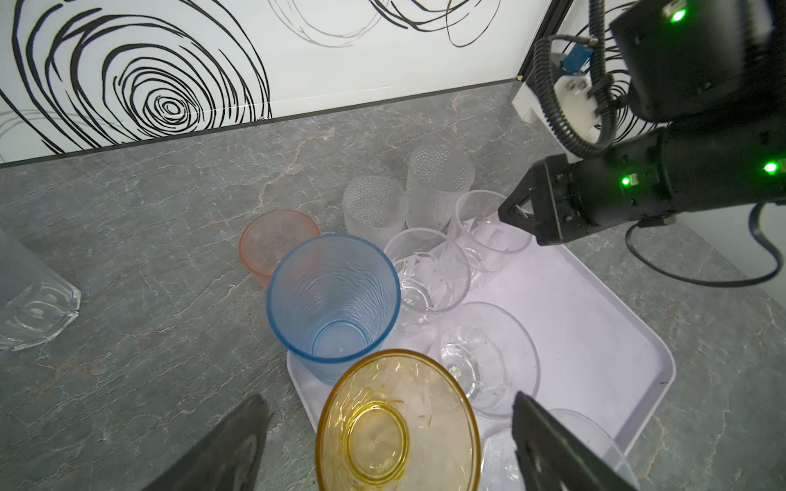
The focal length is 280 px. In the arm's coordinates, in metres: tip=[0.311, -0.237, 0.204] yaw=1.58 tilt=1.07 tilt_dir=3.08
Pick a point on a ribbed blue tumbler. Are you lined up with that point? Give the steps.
Ribbed blue tumbler: at (326, 266)
Spot straight below the gripper: (359, 434)
Offset right in the image ~ -0.036 m
Offset up in the image ~ 0.096 m
Image right, in the arm's axes = (cos(yaw), sin(yaw)) = (cos(1.58), sin(1.58)) = (-0.009, 1.000)
Image up, in the arm's axes = (-sin(yaw), cos(yaw)) = (-1.000, -0.009)
Move = offset right * image right + offset up * image up = -0.036 * (-0.009, 1.000) + 0.096 * (-1.000, -0.009) = (-0.096, -0.037) m
New position = tip + move = (0.311, -0.237) + (-0.096, -0.037) = (0.215, -0.274) m
Distance to move = sqrt((-0.096)**2 + (-0.037)**2) = 0.103 m
Lined up (within 0.02 m)? 0.103 >= 0.02, so no
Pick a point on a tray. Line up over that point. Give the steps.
Tray: at (607, 362)
Spot straight below the gripper: (359, 434)
Offset right in the image ~ 0.287 m
Offset up in the image ~ 0.066 m
Image right, in the arm's axes = (cos(yaw), sin(yaw)) = (cos(1.58), sin(1.58)) = (-0.009, 1.000)
Image up, in the arm's axes = (-sin(yaw), cos(yaw)) = (-1.000, -0.009)
Move = offset right * image right + offset up * image up = 0.287 * (-0.009, 1.000) + 0.066 * (-1.000, -0.009) = (-0.069, 0.286) m
New position = tip + move = (0.311, -0.237) + (-0.069, 0.286) = (0.242, 0.049) m
Distance to move = sqrt((-0.069)**2 + 0.286**2) = 0.294 m
Lined up already (within 0.02 m)? 0.294 >= 0.02, so no
